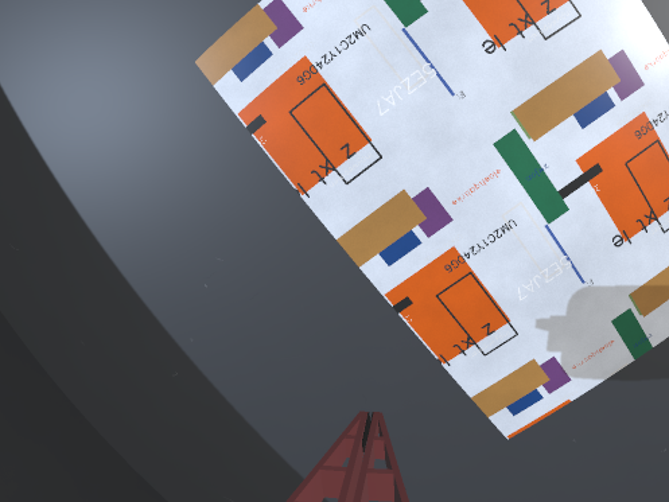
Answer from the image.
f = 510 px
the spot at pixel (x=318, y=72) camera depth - 252 millimeters
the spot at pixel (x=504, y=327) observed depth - 279 millimeters
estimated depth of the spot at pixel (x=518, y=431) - 301 millimeters
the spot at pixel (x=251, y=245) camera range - 289 millimeters
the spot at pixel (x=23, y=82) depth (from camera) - 282 millimeters
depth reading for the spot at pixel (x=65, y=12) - 263 millimeters
